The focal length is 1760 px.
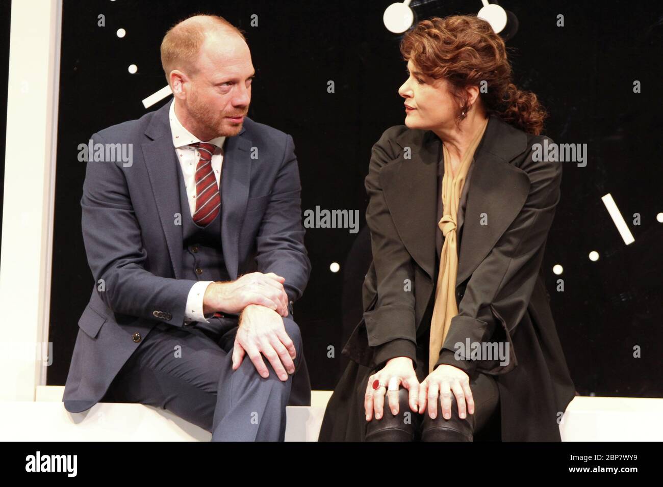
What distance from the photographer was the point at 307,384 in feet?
18.3

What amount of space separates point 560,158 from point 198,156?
5.95ft

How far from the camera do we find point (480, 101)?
5398 mm

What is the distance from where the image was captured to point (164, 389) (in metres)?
5.08

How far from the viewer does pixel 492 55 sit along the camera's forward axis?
5242 millimetres

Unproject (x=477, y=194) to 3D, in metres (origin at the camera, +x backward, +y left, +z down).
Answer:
(-5.12, -0.42, -0.14)

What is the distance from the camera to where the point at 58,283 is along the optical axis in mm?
6770

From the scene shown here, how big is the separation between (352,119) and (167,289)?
1.94m

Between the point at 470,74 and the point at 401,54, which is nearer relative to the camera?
the point at 470,74

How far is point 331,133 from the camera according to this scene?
22.1 feet

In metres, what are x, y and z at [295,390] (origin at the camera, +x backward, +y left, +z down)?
(-5.44, 0.11, 0.45)

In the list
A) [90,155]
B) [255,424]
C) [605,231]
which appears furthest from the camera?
[605,231]

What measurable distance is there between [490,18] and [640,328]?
51.1 inches

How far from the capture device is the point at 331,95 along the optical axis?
22.1 feet

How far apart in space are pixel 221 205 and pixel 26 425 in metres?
0.88

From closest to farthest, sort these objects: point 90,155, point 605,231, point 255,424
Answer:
point 255,424 → point 90,155 → point 605,231

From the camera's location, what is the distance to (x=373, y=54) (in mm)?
6691

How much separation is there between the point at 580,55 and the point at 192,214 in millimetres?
1921

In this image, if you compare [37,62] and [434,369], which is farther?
[37,62]

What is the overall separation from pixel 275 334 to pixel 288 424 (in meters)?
0.62

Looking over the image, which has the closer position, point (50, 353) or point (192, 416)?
point (192, 416)

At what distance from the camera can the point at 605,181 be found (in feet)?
21.7

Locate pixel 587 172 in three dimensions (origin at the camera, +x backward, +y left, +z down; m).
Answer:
(-6.64, -0.96, -0.27)
